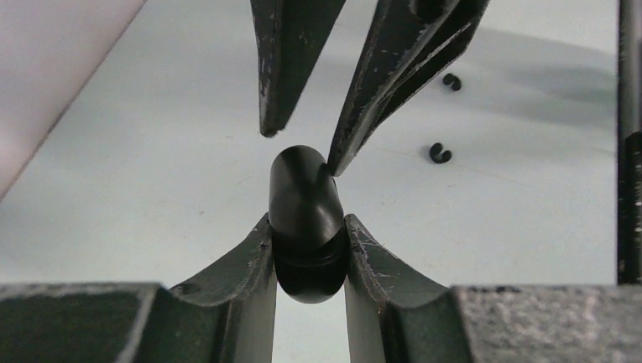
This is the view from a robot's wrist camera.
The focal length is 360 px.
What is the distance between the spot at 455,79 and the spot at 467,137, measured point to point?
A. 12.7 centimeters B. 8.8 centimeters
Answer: B
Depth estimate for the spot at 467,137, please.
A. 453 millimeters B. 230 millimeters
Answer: A
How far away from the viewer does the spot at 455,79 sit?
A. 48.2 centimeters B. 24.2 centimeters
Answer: A
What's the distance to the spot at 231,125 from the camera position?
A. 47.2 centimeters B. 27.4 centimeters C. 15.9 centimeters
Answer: A
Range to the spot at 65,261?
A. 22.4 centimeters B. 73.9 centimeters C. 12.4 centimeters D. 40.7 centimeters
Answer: D
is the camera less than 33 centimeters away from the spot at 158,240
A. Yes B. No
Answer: B
